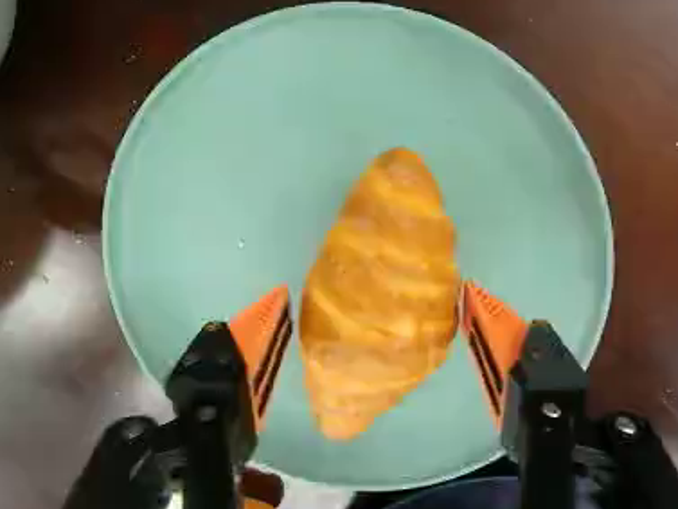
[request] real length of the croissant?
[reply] 0.12 m
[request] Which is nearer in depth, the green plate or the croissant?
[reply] the croissant
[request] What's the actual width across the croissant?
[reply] 0.06 m
